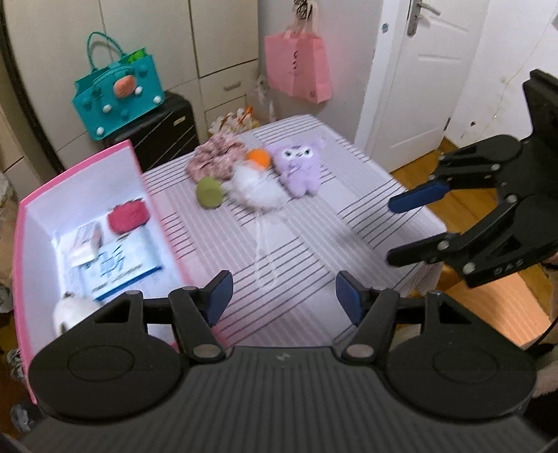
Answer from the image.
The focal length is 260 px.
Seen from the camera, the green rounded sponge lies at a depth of 35.9 cm.
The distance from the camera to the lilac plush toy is 39.8 cm.
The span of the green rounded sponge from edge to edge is 4.0 cm.
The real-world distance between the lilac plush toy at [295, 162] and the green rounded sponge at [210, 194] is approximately 13.9 cm.
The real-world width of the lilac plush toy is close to 6.7 cm.
